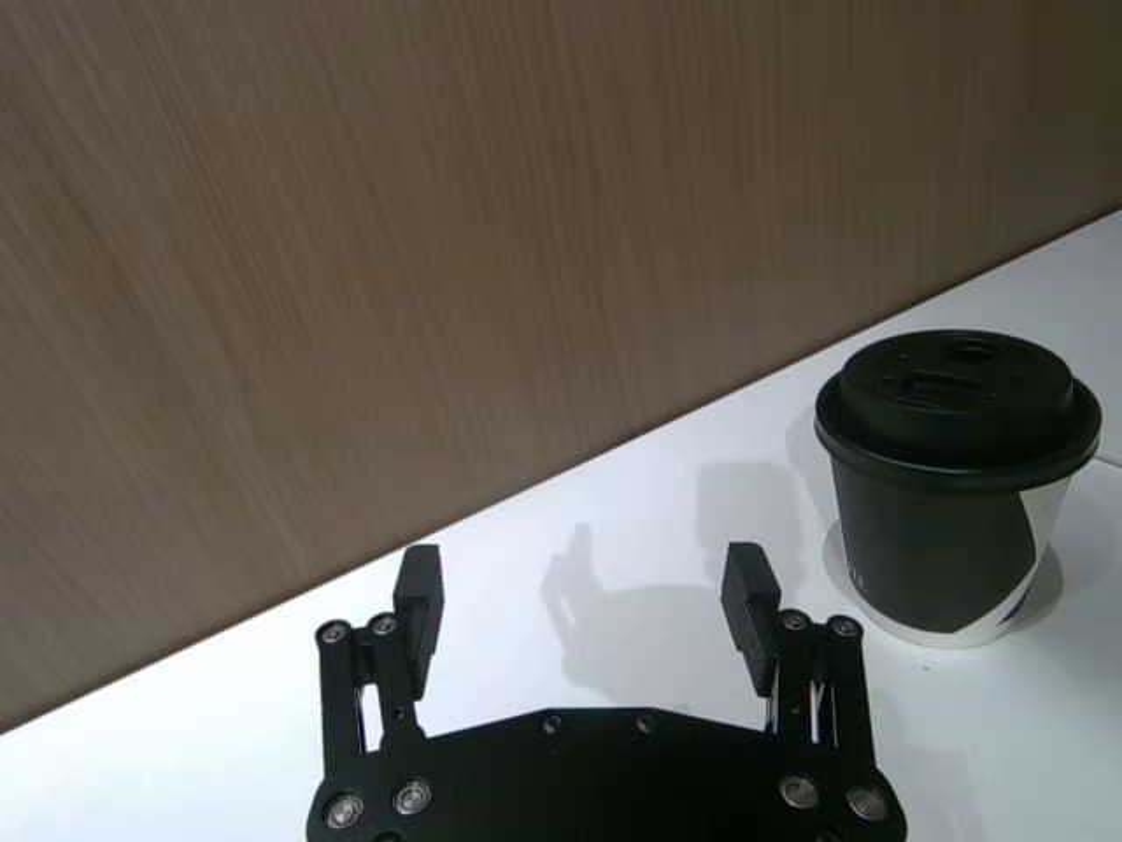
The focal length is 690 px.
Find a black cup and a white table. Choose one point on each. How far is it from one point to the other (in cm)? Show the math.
Black cup: pixel (954, 485), depth ≈ 21.6 cm
White table: pixel (193, 746), depth ≈ 30.7 cm
Offset across the image ≈ 31.5 cm
Depth offset = 30.7 - 21.6 = 9.1 cm
Straight-line distance = √(offset across the image² + depth offset²) = √(31.5² + 9.1²) = 32.8 cm
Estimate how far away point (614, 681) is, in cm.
29.0
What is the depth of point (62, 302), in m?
0.29
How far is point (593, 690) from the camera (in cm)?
28.8
